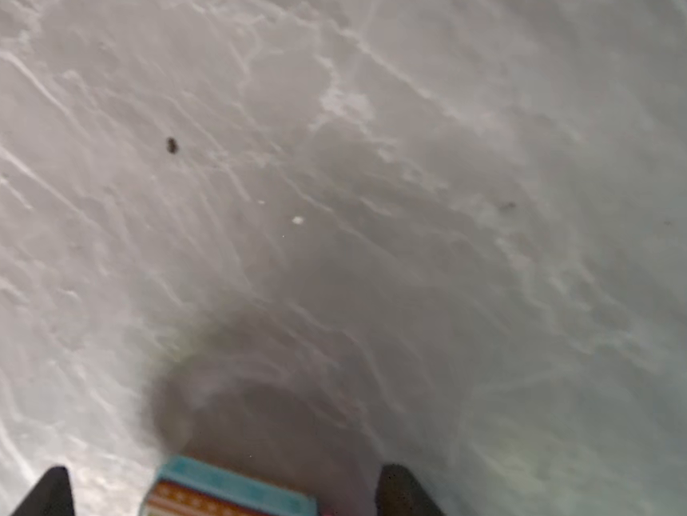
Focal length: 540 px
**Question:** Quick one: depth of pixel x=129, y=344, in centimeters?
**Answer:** Its depth is about 11.3 centimeters.

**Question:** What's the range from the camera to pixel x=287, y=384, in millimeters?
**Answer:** Approximately 114 millimeters.

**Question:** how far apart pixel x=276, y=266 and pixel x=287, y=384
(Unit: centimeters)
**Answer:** About 2.3 centimeters, straight-line.

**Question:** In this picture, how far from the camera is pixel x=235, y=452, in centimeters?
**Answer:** 11.5 centimeters or so.

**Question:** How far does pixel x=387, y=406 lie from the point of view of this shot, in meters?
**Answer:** Estimated at 0.114 meters.

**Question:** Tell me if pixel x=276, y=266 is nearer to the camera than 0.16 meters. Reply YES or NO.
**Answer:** YES

